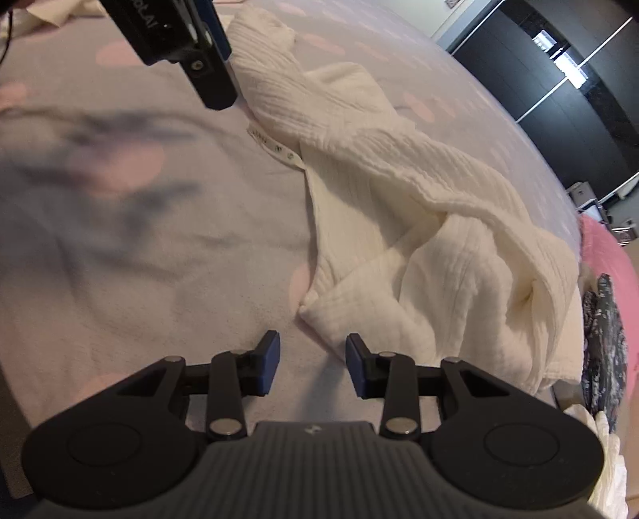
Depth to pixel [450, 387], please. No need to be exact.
The depth is 7cm.
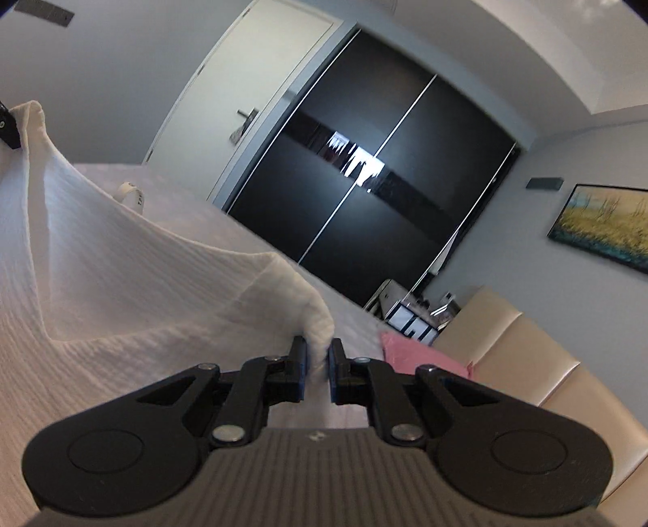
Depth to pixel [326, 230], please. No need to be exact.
The depth is 252cm.
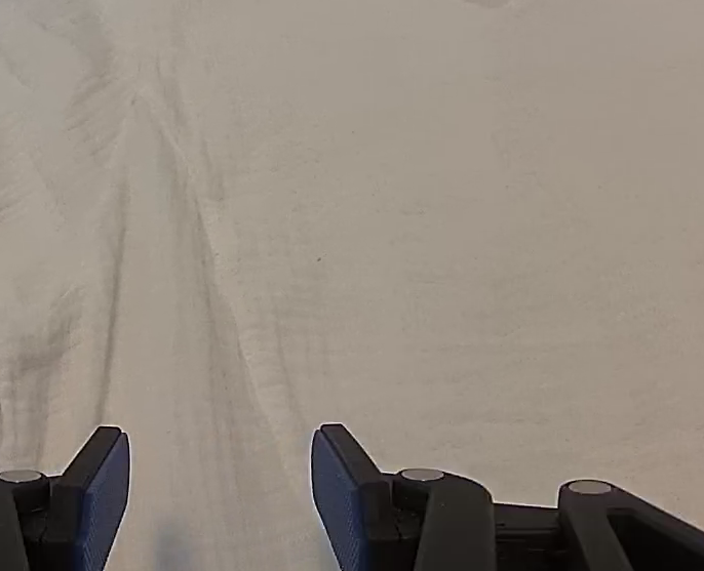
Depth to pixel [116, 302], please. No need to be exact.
The depth is 26cm.
